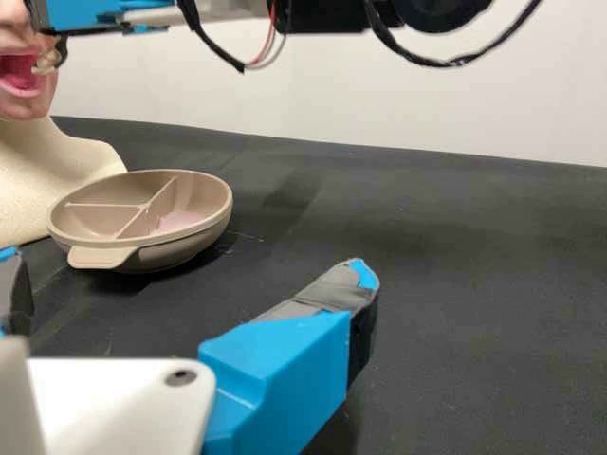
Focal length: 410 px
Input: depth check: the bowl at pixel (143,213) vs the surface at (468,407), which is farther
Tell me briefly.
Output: My answer is the bowl at pixel (143,213).
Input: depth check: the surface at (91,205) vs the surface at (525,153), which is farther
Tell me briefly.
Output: My answer is the surface at (525,153).
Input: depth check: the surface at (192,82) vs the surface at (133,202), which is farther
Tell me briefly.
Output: My answer is the surface at (192,82).
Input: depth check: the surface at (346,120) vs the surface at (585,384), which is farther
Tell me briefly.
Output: My answer is the surface at (346,120).
